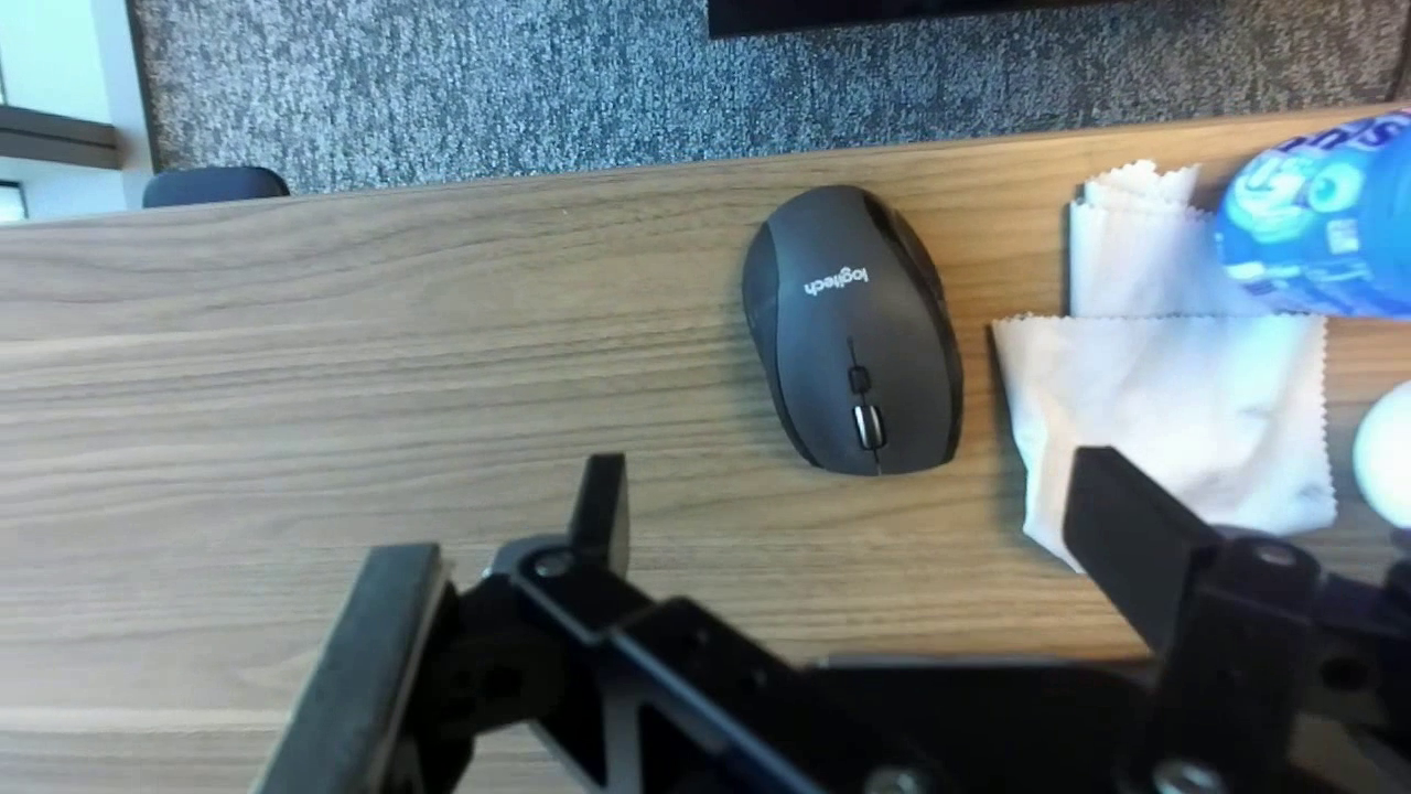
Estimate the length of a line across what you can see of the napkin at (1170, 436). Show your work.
Physical size: about 10.2 cm
Edge pixels: (1018, 445), (1323, 428)
Apparent size = sqrt((1323 - 1018)^2 + (445 - 428)^2) = 305 px
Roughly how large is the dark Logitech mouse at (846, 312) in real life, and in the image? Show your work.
Physical size: about 10.1 cm
Edge pixels: (814, 190), (889, 474)
Apparent size = sqrt((889 - 814)^2 + (474 - 190)^2) = 294 px
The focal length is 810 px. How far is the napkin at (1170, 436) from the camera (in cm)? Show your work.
Distance = focal length * physical size / apparent size = 810 * 10.2 / 305 = 27.1 cm
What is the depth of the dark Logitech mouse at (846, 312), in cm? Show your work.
Distance = focal length * physical size / apparent size = 810 * 10.1 / 294 = 27.8 cm
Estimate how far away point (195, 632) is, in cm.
36.5
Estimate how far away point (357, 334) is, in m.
0.33
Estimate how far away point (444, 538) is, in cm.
34.0
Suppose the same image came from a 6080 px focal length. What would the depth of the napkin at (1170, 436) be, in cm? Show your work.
Distance = focal length * physical size / apparent size = 6080 * 10.2 / 305 = 203.3 cm
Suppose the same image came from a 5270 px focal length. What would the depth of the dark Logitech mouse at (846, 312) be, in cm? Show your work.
Distance = focal length * physical size / apparent size = 5270 * 10.1 / 294 = 181.0 cm
